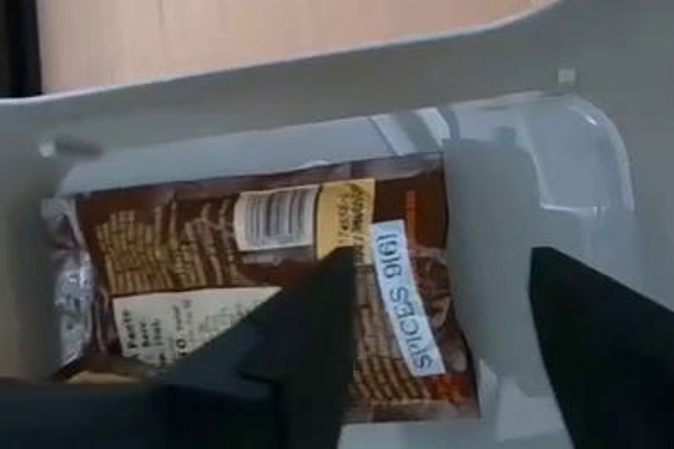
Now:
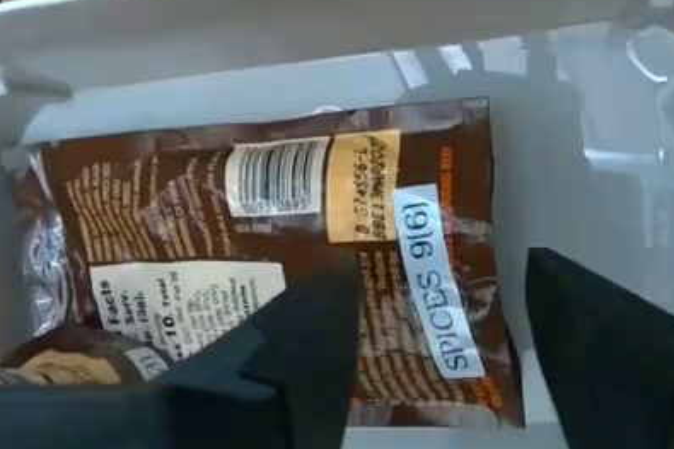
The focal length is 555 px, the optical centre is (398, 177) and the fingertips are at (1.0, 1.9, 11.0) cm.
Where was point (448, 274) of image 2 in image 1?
[414, 289]
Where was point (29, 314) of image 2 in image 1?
[58, 343]
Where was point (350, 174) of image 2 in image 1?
[336, 214]
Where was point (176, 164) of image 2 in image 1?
[192, 209]
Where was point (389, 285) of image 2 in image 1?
[368, 301]
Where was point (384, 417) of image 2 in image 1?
[367, 415]
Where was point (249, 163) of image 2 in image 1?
[253, 206]
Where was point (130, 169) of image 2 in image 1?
[152, 214]
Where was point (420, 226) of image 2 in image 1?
[391, 252]
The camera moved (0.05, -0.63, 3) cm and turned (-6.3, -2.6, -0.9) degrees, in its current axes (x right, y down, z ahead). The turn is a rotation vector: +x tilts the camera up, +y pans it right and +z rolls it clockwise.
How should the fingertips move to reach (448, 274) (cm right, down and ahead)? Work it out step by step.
Match in image 1: (414, 289)
Lens distortion: small
Without the rotation = (414, 289) rotated by (6.3, 2.6, 0.9) degrees = (438, 227)
Disparity in y = 227 − 274 = -47 px
Pixels from centre = 227 − 177 = 50 px
Depth = (focal length × move down − pixels from centre × move ahead) / disparity = (555 × (-0.63) − 50 × 3) / (-47) = (-349.65 − 150) / (-47) = -499.65 / (-47) = 10.6 cm
Right of the camera = (x − centre x) × depth / focal length = (448 − 398) × 10.6 / 555 = 1.0 cm
Down from the camera = (y − centre y) × depth / focal length = (274 − 177) × 10.6 / 555 = 1.9 cm
Offset = (right, down, depth) − fingertips = (1.0, 1.9, 10.6) − (1.0, 1.9, 11.0) = (0.0, 0.0, -0.4) cm
Between the fingers? yes
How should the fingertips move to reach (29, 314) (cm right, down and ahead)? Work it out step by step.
Match in image 1: (58, 343)
Lens distortion: small
Without the rotation = (58, 343) rotated by (6.3, 2.6, 0.9) degrees = (98, 270)
Disparity in x = 98 − 29 = 69 px
Pixels from centre = 98 − 398 = -300 px
Depth = (focal length × move right − pixels from centre × move ahead) / disparity = (555 × 0.05 − (-300) × 3) / 69 = (27.75 − (-900)) / 69 = 927.75 / 69 = 13.4 cm
Right of the camera = (x − centre x) × depth / focal length = (29 − 398) × 13.4 / 555 = -8.9 cm
Down from the camera = (y − centre y) × depth / focal length = (314 − 177) × 13.4 / 555 = 3.3 cm
Offset = (right, down, depth) − fingertips = (-8.9, 3.3, 13.4) − (1.0, 1.9, 11.0) = (-9.9, 1.4, 2.4) cm
Between the fingers? no
